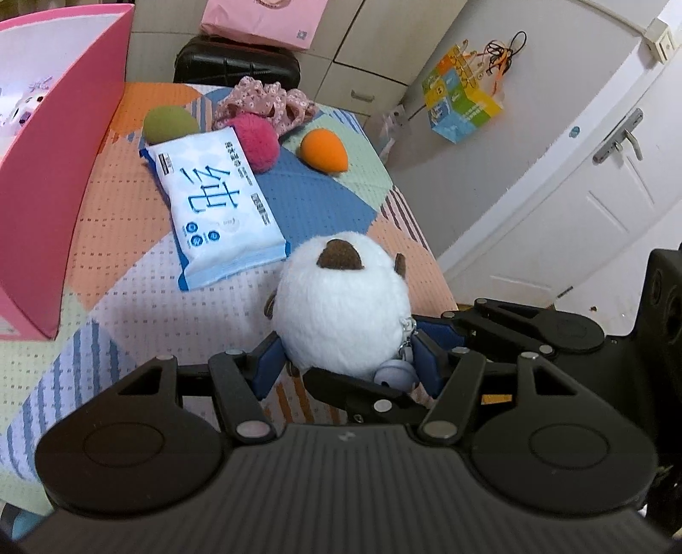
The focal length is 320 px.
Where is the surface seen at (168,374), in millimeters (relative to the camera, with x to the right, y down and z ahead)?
(-50, 32, 77)

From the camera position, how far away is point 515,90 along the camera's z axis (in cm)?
69.2

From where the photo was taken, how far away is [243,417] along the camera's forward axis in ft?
0.209

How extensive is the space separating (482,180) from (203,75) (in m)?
0.810

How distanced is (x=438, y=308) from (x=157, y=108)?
0.309 meters

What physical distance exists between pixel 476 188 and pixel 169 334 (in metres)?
0.867

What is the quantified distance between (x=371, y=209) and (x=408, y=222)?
45 mm

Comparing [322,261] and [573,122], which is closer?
[322,261]

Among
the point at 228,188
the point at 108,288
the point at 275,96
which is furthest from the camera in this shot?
the point at 275,96

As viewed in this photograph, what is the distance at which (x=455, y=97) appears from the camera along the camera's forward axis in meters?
0.760

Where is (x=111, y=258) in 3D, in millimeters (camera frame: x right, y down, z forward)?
(-155, -3, 171)

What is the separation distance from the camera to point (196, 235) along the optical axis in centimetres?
18.7

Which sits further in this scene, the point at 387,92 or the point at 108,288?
the point at 387,92

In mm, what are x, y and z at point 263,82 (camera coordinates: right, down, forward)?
(-214, -477, 728)

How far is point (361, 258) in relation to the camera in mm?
144

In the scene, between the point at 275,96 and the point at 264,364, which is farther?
the point at 275,96

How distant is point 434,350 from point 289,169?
23.0 centimetres

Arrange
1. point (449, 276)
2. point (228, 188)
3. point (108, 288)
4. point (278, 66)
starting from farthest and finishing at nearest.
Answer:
point (449, 276) > point (278, 66) > point (228, 188) > point (108, 288)

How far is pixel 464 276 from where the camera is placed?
1.092m

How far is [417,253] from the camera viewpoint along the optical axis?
1.007ft

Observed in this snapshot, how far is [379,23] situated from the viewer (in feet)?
2.763

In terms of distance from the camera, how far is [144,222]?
197mm

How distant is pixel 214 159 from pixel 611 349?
286mm
